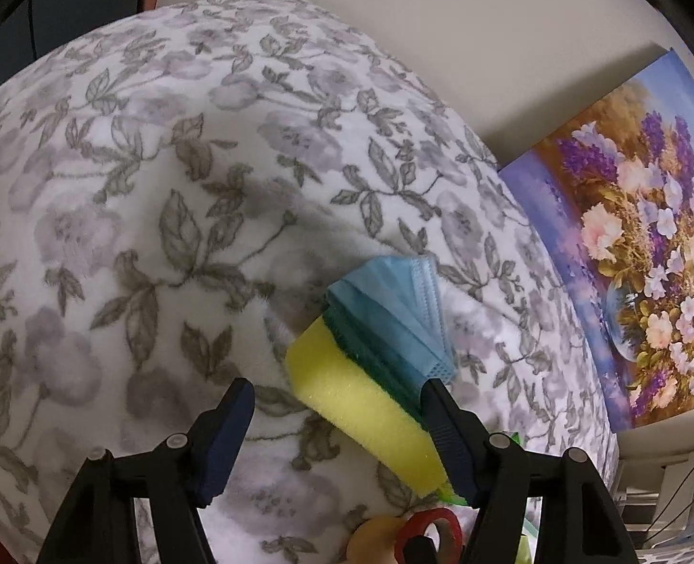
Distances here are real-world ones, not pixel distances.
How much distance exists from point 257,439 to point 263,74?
12.30 inches

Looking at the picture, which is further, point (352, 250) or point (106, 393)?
point (352, 250)

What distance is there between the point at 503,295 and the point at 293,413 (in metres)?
0.235

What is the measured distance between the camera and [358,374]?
105mm

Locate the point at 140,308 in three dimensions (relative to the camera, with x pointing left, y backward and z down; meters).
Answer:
(0.115, -0.133, 0.012)

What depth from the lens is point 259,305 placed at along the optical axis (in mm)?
166

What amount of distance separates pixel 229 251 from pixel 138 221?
0.212 feet

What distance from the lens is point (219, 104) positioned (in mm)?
200

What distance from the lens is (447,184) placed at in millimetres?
288

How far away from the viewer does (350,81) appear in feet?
0.937

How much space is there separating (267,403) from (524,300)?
0.951 feet

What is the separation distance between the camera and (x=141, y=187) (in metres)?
0.152

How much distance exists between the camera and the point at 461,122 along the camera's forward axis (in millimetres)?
367

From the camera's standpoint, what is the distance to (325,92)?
0.258 m

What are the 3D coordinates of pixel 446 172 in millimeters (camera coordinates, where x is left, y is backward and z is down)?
(-110, -296, -123)

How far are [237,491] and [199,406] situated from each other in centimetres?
5.4

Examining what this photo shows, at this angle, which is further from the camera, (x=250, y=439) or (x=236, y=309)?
(x=236, y=309)

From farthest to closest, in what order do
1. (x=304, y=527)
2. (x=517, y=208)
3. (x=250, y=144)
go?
(x=517, y=208)
(x=250, y=144)
(x=304, y=527)

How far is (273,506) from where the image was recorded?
0.423ft

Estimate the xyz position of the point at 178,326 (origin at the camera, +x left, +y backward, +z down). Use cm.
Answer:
(9.2, -14.1, 2.3)

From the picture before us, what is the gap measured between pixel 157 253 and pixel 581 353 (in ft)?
1.765

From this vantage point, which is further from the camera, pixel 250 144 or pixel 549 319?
pixel 549 319

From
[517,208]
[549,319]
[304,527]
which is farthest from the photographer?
[517,208]
